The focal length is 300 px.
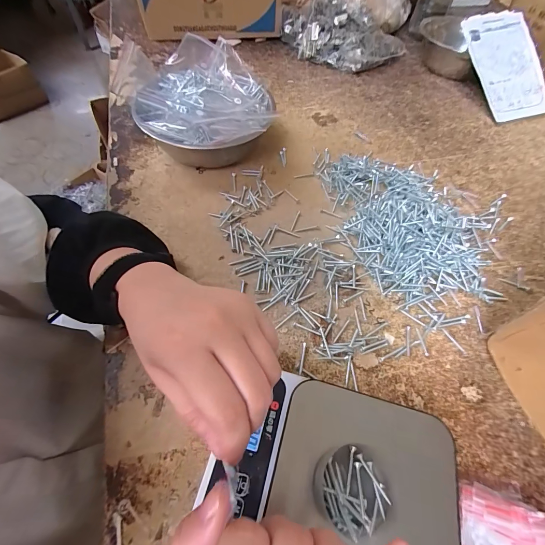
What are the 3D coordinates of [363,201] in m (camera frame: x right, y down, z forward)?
(0.134, -0.105, 0.434)

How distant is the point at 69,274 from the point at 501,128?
0.753 meters

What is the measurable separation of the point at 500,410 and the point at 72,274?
0.419 m

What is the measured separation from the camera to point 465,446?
274 millimetres

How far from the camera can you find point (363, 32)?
644 mm

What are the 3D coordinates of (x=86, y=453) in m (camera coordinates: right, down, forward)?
(-0.178, 0.174, 0.284)

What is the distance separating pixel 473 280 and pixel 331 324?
197 mm

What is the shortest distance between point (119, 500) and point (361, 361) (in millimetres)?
245

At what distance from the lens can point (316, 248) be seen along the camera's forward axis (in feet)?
1.247

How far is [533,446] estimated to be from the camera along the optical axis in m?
0.277

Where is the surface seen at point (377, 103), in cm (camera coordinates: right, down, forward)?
(21.5, -34.5, 60.1)

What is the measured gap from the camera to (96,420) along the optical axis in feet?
0.999

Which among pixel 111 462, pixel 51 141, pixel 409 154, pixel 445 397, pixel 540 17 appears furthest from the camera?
pixel 51 141

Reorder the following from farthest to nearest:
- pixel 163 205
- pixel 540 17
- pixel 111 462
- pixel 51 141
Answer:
1. pixel 51 141
2. pixel 540 17
3. pixel 163 205
4. pixel 111 462

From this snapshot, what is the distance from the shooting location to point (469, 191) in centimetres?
46.8

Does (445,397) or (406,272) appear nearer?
(445,397)

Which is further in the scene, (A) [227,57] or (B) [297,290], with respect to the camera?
(A) [227,57]

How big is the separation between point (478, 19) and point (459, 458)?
2.597 feet

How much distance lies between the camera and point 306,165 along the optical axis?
1.549 feet

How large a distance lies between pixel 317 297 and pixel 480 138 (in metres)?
0.480

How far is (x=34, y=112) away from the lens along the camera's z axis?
190.9 cm

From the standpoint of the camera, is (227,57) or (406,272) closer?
(406,272)

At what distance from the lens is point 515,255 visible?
40.3cm
